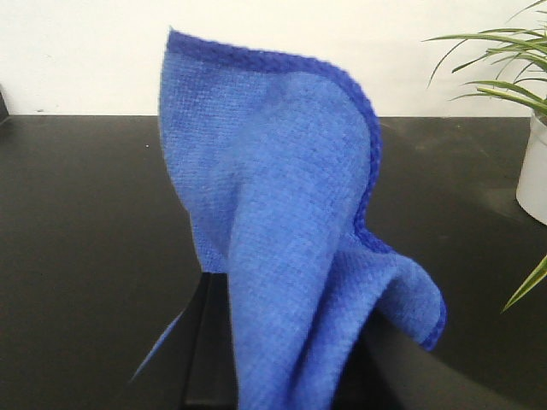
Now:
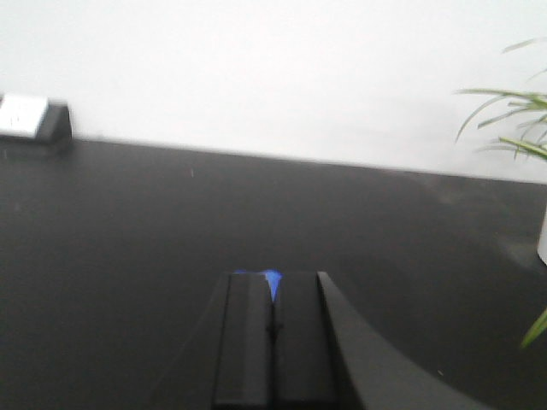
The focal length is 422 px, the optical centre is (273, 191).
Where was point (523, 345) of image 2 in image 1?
[509, 303]
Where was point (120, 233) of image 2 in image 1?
[72, 230]
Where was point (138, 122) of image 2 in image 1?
[82, 95]
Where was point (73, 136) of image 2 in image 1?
[11, 119]
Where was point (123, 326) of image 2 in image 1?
[83, 342]
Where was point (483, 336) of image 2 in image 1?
[468, 299]
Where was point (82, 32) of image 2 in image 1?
out of view
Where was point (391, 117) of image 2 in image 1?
[358, 63]
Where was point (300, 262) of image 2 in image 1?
hidden
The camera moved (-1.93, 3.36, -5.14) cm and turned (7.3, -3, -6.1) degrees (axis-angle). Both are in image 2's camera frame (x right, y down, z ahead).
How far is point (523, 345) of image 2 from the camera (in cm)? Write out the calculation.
Same point in image 1: (509, 303)
Lens distortion: small
Without the rotation = (509, 303) rotated by (-7.3, 3, 6.1) degrees = (534, 396)
Parallax in y = 396 - 345 = 51 px
Pixels from centre = 396 - 191 = 205 px
Depth = (focal length * move down - pixels from centre * move ahead) / parallax = (422 * 3.36 - 205 * (-5.14)) / 51 = (1417.92 - (-1053.7)) / 51 = 2471.62 / 51 = 48.5 cm
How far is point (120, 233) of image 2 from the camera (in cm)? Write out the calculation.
Same point in image 1: (72, 230)
Lens distortion: small
Without the rotation = (72, 230) rotated by (-7.3, 3, 6.1) degrees = (90, 263)
Parallax in x = 90 - 120 = -30 px
Pixels from centre = 90 - 273 = -183 px
Depth = (focal length * move right - pixels from centre * move ahead) / parallax = (422 * (-1.93) - (-183) * (-5.14)) / (-30) = (-814.46 - 940.62) / (-30) = -1755.08 / (-30) = 58.5 cm
